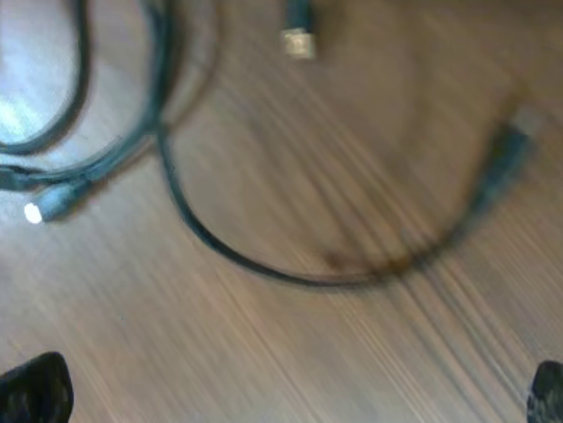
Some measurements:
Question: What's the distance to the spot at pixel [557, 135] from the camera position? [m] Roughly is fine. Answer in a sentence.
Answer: From where the picture was taken, the spot at pixel [557, 135] is about 0.22 m away.

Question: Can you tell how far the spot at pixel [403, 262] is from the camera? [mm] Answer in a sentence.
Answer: From where the picture was taken, the spot at pixel [403, 262] is about 235 mm away.

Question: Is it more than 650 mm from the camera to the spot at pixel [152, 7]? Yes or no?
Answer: No.

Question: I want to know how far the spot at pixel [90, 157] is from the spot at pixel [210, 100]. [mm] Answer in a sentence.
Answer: The real-world distance between the spot at pixel [90, 157] and the spot at pixel [210, 100] is approximately 82 mm.

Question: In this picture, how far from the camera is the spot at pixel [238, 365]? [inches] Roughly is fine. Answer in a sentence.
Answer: The spot at pixel [238, 365] has a depth from the camera of 10 in.

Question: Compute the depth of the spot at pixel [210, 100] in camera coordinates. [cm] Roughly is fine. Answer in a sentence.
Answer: Measured from the camera, the spot at pixel [210, 100] is 26 cm away.

